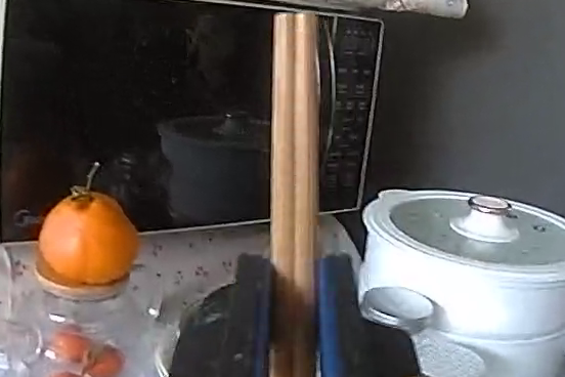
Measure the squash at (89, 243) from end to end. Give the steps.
Actual size ≈ 7.9 cm
Edges: (53, 207), (124, 278)
Size in the image = √((124 - 53)² + (278 - 207)²) = 100 px
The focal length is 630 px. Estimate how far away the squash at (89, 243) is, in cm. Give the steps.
Distance = focal length × actual size / size in the image = 630 × 7.9 / 100 = 49.8 cm
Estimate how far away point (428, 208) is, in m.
0.624
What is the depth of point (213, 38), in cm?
63.0
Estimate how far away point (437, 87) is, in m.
0.918
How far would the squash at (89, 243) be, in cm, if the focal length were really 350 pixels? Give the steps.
Distance = focal length × actual size / size in the image = 350 × 7.9 / 100 = 27.6 cm
